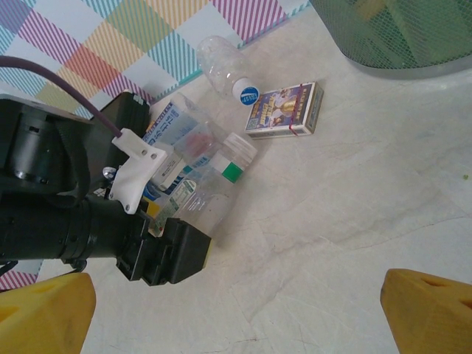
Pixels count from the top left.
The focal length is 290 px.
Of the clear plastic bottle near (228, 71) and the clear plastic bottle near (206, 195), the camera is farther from the clear plastic bottle near (228, 71).
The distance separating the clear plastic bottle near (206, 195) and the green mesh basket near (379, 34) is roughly 22.1 cm.
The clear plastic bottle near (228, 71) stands 6.2 cm high.
